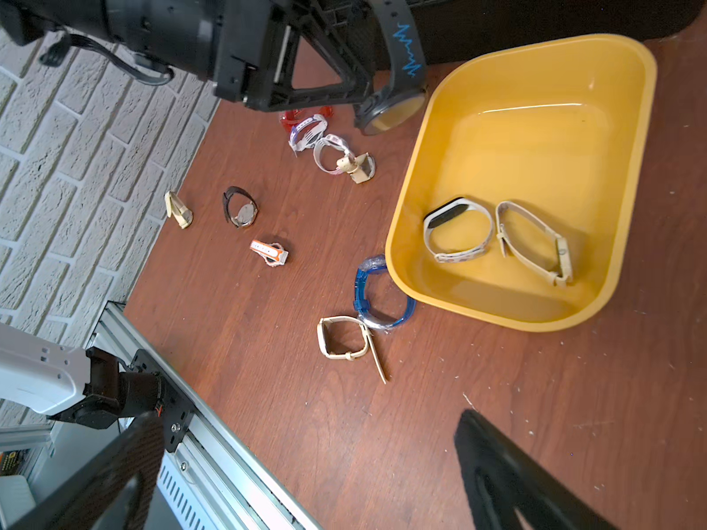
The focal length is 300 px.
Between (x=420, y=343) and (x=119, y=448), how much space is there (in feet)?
0.94

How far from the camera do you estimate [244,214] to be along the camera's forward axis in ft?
1.62

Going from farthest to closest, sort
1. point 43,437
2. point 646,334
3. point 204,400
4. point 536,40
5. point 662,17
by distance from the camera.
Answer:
point 43,437, point 204,400, point 536,40, point 662,17, point 646,334

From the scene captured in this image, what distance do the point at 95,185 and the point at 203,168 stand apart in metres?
0.22

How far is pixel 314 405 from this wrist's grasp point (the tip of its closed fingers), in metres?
0.28

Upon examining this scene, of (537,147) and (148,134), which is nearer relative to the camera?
(537,147)

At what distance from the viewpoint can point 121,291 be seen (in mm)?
638

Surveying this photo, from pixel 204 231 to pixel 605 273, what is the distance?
1.836 feet

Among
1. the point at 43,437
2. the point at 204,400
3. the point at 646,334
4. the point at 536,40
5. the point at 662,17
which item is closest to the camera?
the point at 646,334

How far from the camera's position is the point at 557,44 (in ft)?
0.97

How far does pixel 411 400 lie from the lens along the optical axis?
1.016 ft

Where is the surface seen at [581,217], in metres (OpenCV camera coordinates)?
(0.202, -0.040, 0.299)

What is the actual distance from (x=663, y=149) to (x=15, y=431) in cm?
106.4

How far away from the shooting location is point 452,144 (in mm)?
371

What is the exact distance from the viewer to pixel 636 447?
0.800ft

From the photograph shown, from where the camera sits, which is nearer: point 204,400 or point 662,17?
point 662,17

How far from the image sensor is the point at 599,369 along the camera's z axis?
264mm

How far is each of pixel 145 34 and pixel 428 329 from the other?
0.31 meters

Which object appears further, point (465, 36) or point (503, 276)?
point (465, 36)

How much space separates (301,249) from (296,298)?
6.8 cm

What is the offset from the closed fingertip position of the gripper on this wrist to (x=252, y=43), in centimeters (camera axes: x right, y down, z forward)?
(-4.4, -16.4, 6.3)

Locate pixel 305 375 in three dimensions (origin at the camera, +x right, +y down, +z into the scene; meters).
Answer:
(-0.063, 0.127, 0.366)

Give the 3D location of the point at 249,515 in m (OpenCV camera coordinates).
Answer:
(-0.124, 0.277, 0.342)

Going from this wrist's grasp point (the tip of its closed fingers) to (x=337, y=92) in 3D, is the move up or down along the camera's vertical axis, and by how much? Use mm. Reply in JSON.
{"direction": "up", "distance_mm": 160}

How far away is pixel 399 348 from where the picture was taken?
329 millimetres

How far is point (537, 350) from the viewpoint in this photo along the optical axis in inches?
11.12

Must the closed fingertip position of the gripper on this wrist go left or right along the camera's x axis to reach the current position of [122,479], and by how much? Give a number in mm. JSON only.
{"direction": "left", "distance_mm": 41}
